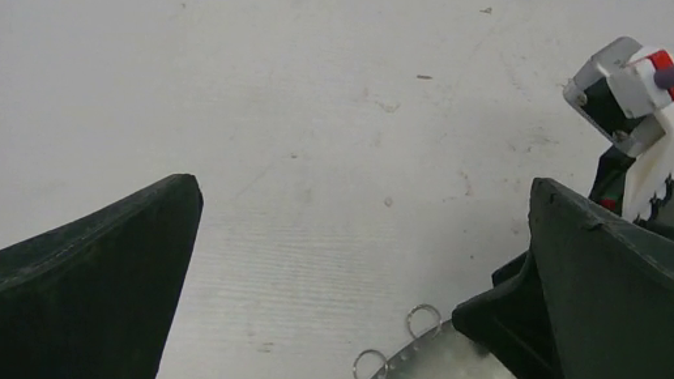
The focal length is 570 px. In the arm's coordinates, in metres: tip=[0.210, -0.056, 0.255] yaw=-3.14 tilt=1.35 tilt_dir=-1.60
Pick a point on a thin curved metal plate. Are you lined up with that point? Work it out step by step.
Thin curved metal plate: pixel (444, 377)
Where the gripper would land if lowered straight down: (321, 314)
Error right in the picture ≈ 0.081 m
Error up in the picture ≈ -0.036 m
Picture right, in the arm's axes = (cos(yaw), sin(yaw)) = (cos(-3.14), sin(-3.14)) = (-1.000, -0.002)
Picture up, in the arm's axes = (-sin(yaw), cos(yaw)) = (0.002, -1.000)
Move = error right × picture right + error up × picture up = 0.081 × (-1.000, -0.002) + (-0.036) × (0.002, -1.000) = (-0.081, 0.036) m
Goal = tip + move = (0.210, -0.056) + (-0.081, 0.036) = (0.129, -0.020) m
Distance to move = √((-0.081)² + 0.036²) = 0.089 m
Lined up (within 0.02 m)? 0.089 ≥ 0.02, so no
